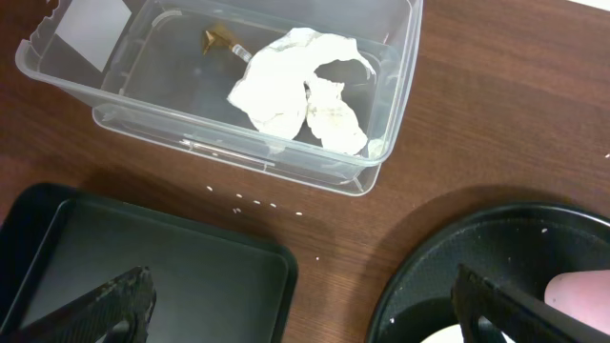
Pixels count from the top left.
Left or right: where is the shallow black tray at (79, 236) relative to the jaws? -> left
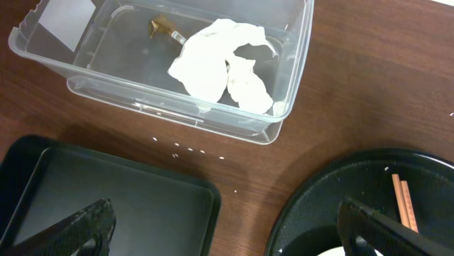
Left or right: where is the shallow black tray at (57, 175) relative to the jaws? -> left
